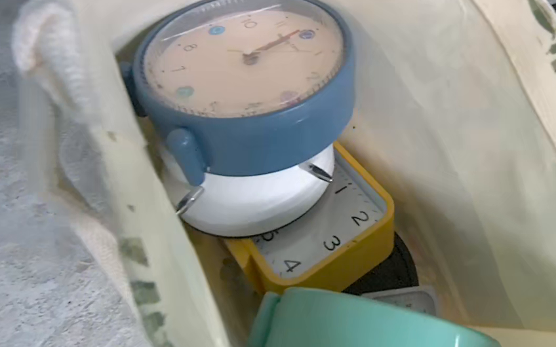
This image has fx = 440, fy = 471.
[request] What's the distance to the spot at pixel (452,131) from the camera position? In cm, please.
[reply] 25.3 centimeters from the camera.
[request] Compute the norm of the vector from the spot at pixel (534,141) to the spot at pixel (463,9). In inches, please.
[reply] About 2.8 inches, straight-line.
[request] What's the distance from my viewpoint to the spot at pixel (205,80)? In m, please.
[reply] Its depth is about 0.249 meters.
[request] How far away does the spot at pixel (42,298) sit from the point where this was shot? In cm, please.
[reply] It's 36.0 centimeters away.
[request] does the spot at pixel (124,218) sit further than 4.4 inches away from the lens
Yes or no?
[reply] yes
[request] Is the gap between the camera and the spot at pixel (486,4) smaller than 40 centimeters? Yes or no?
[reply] yes
